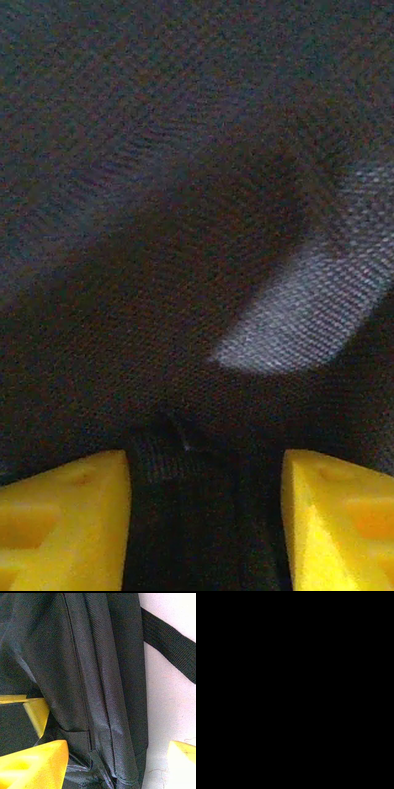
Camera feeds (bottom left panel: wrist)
**does the tool need to go right to center on the flat black webbing strap at (178, 654)
Yes or no?**
yes

**What's the along-axis gap between the gripper tips and the flat black webbing strap at (178, 654)? In centimeters, please. Round it.**
8

**Does pointing the jaws straight at the flat black webbing strap at (178, 654) require an upward or a downward shift in the gripper camera image?**
up

